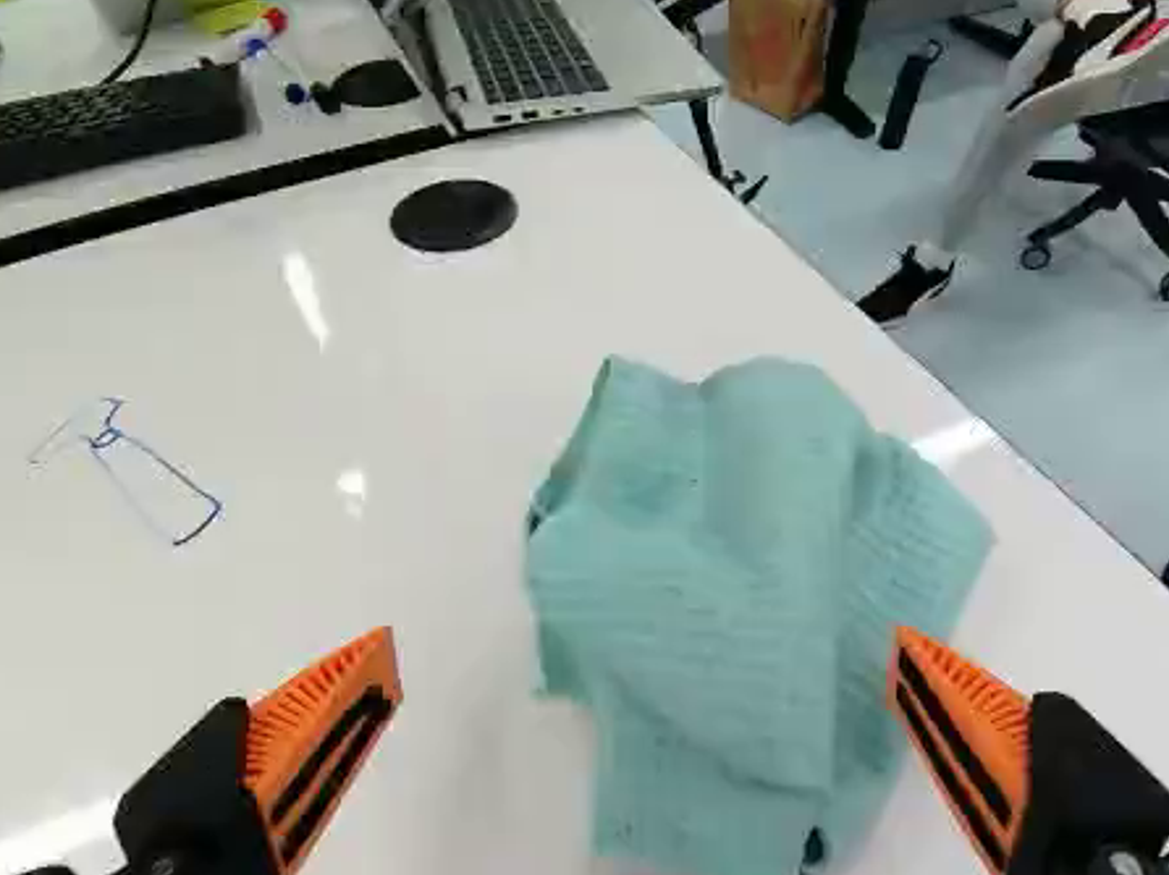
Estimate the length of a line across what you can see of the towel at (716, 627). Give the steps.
Physical size ≈ 21.1 cm
Edge pixels: (616, 858), (826, 376)
Size in pixels = sqrt((826 - 616)^2 + (858 - 376)^2) = 526 px
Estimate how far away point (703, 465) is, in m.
0.296
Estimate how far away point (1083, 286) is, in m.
1.632
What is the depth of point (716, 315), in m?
0.387
